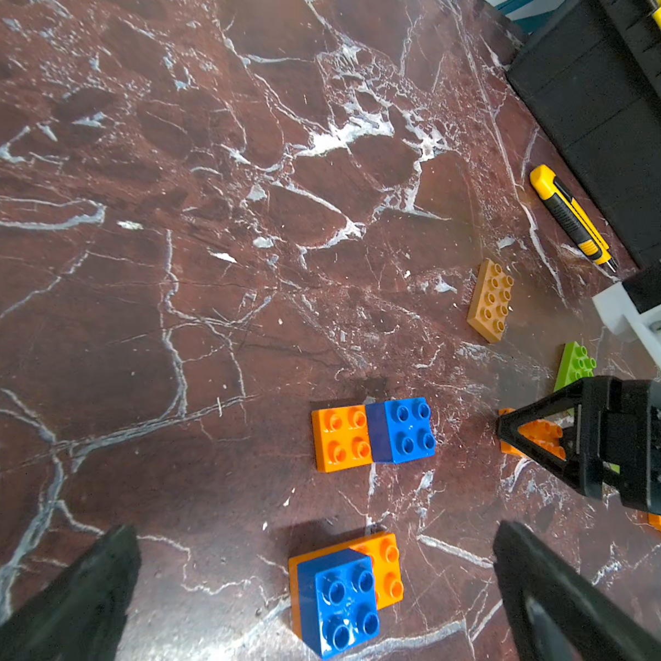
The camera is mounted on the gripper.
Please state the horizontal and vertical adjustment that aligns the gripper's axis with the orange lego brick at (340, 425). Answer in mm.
15 millimetres to the right, then 51 millimetres down.

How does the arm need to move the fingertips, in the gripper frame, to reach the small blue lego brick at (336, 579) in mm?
10 millimetres to the right, then 82 millimetres down, then 39 millimetres forward.

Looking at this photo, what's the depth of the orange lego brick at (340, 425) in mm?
208 millimetres.

